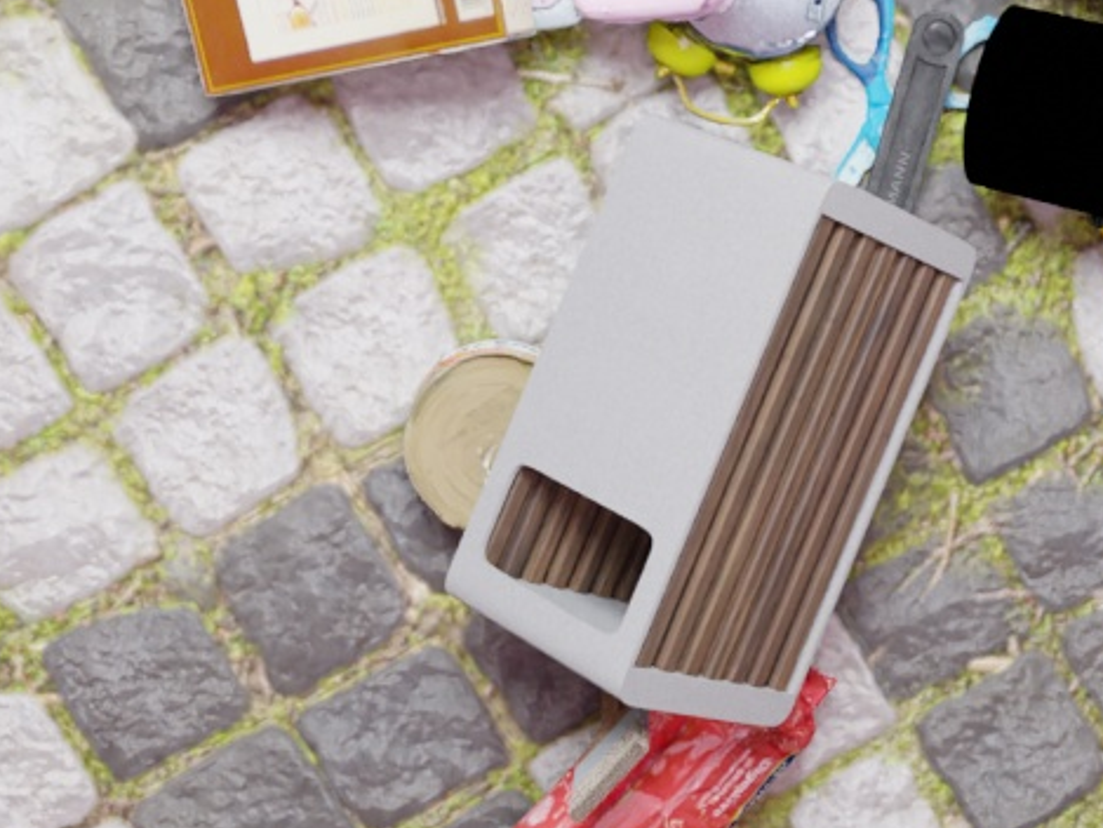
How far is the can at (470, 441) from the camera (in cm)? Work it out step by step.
Opposite edges: (519, 342), (444, 525)
Actual size ≈ 9.1 cm
Apparent size = √((519 − 444)² + (525 − 342)²) = 198 px
Focal length ≈ 2160 px
Depth = focal length × actual size ÷ apparent size = 2160 × 9.1 ÷ 198 = 99.3 cm
